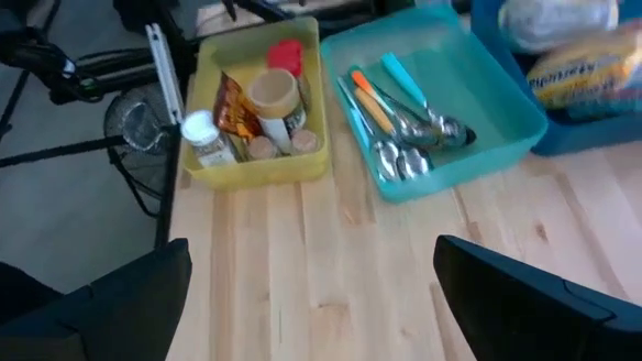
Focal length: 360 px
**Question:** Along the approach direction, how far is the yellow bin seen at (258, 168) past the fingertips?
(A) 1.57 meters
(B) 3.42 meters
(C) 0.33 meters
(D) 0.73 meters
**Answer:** C

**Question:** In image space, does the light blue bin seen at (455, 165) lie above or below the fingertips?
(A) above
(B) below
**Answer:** A

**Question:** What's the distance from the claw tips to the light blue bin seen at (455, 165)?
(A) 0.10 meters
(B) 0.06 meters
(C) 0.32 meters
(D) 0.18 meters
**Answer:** C

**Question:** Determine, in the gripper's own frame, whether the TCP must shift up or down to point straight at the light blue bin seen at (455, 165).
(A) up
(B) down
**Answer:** B

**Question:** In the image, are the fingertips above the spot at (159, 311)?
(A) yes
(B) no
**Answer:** A

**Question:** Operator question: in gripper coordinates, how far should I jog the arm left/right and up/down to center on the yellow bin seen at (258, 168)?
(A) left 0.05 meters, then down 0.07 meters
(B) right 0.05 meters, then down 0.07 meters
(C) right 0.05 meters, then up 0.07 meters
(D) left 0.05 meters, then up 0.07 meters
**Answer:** A

